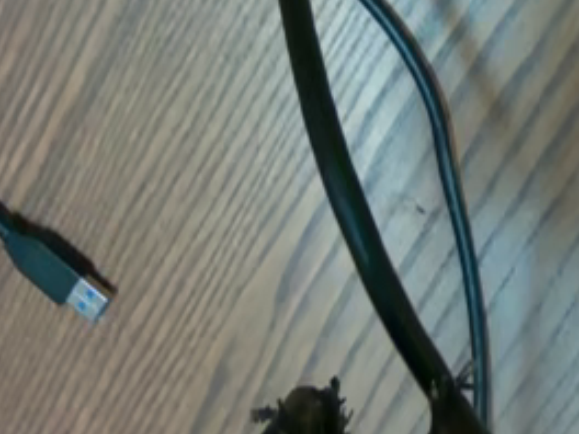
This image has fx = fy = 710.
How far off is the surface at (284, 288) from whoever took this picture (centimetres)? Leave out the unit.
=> 24
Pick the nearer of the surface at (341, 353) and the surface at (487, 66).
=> surface at (487, 66)
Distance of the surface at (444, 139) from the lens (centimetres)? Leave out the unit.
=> 21
